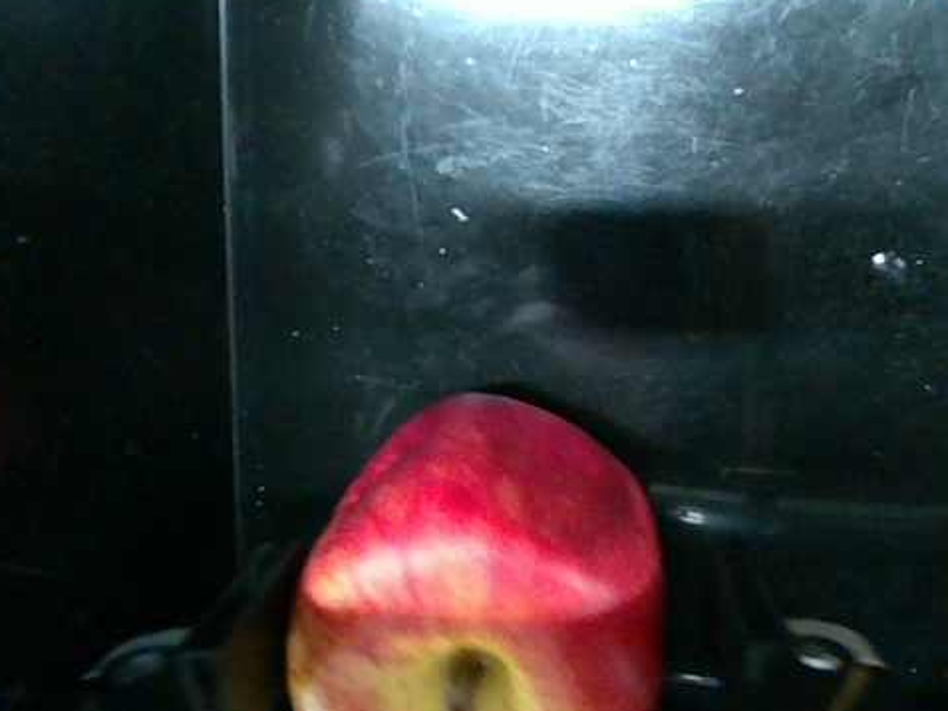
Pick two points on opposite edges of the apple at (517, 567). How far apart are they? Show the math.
Physical size: about 6.1 cm
Edges: (305, 567), (660, 567)
Apparent size = 660 - 305 = 355 px
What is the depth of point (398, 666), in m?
0.119
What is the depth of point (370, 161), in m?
0.172
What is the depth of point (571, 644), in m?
0.120
